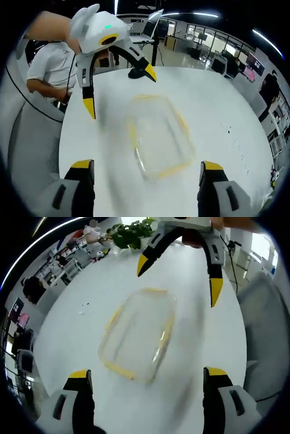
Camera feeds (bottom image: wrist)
the spot at pixel (x=137, y=382) depth (from camera): 183 mm
closer to camera (the spot at pixel (x=200, y=296) vs the spot at pixel (x=203, y=317)): The spot at pixel (x=203, y=317)
depth at the white table at (x=68, y=339): 282 mm
depth at the spot at pixel (x=77, y=354): 243 mm
nearer of the spot at pixel (x=129, y=351) and the spot at pixel (x=168, y=293): The spot at pixel (x=129, y=351)
the spot at pixel (x=129, y=401) camera depth: 163 mm
